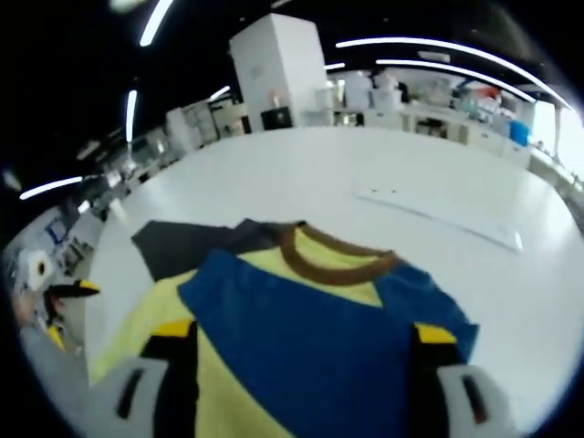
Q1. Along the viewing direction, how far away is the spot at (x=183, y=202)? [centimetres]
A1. roughly 45.6 cm

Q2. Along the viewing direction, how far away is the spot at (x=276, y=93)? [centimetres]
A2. roughly 203.8 cm

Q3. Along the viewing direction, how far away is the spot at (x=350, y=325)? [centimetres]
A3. roughly 14.4 cm

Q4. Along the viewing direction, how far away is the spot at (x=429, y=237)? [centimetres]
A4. roughly 20.3 cm

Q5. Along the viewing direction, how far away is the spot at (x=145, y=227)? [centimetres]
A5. roughly 40.1 cm

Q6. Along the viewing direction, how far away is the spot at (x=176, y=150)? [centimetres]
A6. roughly 436.5 cm

